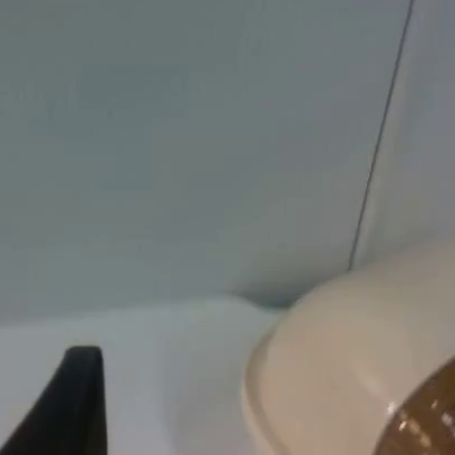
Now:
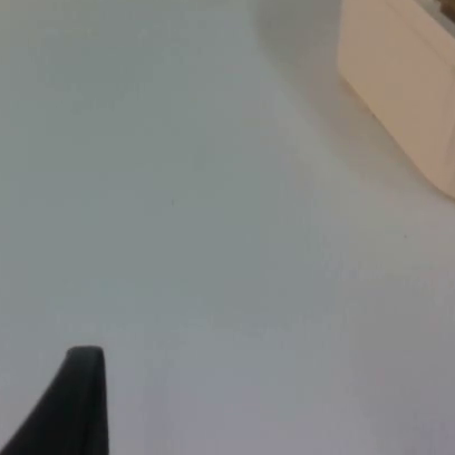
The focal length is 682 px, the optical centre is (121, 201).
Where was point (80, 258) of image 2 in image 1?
out of view
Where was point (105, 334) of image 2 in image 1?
out of view
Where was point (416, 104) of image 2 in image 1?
out of view
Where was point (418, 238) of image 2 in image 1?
out of view
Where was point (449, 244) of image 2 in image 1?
out of view
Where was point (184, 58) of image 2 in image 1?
out of view
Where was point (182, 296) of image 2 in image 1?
out of view
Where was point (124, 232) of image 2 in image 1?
out of view
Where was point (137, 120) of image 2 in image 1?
out of view
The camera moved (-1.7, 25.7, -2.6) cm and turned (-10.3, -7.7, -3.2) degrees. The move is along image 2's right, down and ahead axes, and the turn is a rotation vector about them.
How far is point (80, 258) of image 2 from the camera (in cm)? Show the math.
Same point in image 1: out of view, so can't triangulate
Depth: about 47.6 cm
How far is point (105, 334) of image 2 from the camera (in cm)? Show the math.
Same point in image 1: out of view, so can't triangulate
Depth: about 43.3 cm
